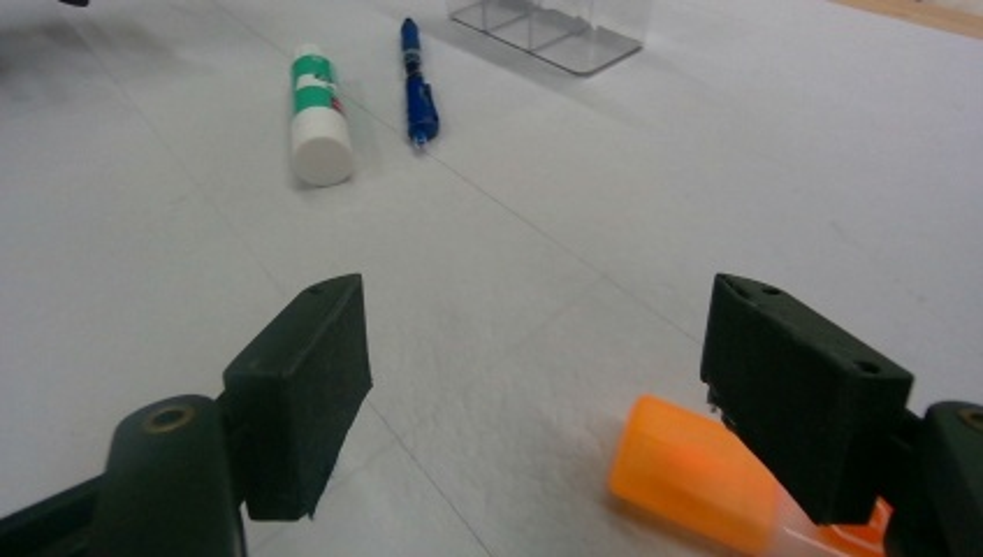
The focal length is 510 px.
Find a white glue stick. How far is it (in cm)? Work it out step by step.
Position in the image: (323, 161)
Endpoints: (295, 114), (341, 114)
Apparent size = 341 - 295 = 46 px
Real size: about 2.0 cm
Depth = focal length * real size / apparent size = 510 * 2.0 / 46 = 22.2 cm
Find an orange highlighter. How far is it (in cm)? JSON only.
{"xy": [687, 474], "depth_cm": 12.1}
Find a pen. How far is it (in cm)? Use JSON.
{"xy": [420, 110], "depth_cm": 24.9}
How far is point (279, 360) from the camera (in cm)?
6.7
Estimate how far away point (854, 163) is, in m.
0.226
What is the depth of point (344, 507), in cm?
13.7
